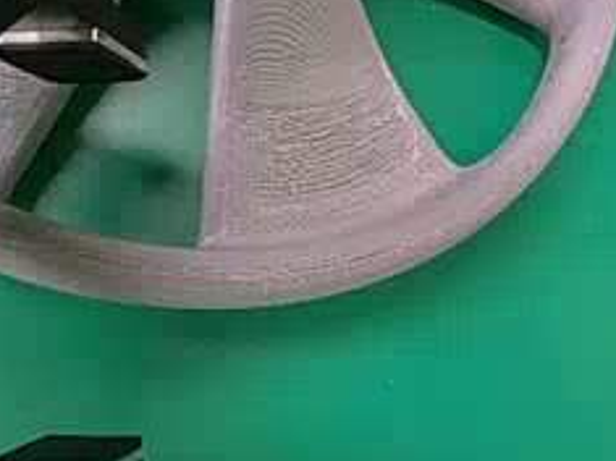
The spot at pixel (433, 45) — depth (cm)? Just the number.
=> 22.3
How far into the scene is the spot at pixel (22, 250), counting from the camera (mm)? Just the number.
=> 156
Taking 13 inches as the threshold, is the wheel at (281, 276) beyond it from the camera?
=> No
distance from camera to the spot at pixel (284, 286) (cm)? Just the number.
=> 16.6
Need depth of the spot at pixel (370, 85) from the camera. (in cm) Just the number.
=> 20.1
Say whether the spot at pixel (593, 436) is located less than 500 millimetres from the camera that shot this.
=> Yes
